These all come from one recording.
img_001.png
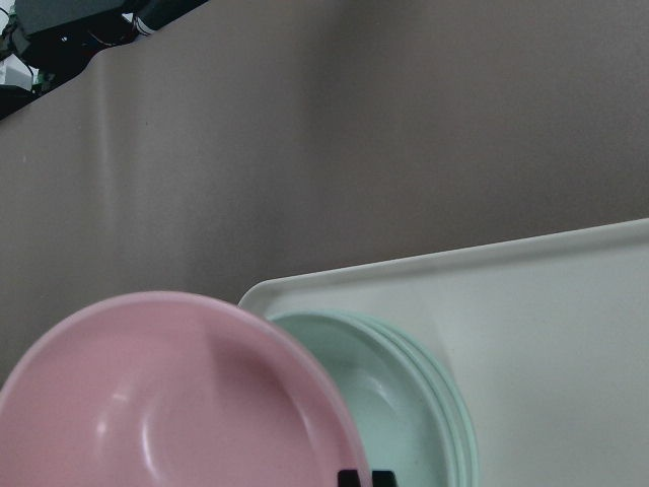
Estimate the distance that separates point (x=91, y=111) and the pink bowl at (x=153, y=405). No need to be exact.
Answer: 406mm
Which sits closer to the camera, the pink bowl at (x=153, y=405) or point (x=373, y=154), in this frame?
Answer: the pink bowl at (x=153, y=405)
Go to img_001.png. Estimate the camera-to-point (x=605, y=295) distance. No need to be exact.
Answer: 238mm
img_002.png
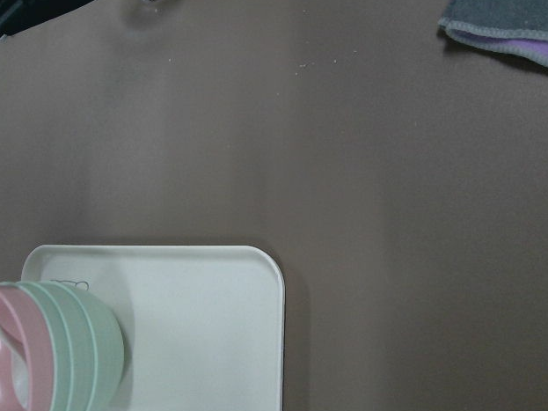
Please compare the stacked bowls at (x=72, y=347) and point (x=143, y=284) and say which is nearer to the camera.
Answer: the stacked bowls at (x=72, y=347)
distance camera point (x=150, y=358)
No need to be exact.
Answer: 361mm
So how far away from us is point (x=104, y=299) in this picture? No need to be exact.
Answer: 395mm
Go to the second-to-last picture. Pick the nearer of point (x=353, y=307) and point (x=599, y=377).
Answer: point (x=599, y=377)
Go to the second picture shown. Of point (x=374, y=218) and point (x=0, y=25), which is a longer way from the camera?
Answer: point (x=0, y=25)
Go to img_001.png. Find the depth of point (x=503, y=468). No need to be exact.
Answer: 247mm
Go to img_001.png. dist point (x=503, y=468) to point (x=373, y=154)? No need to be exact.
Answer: 204mm
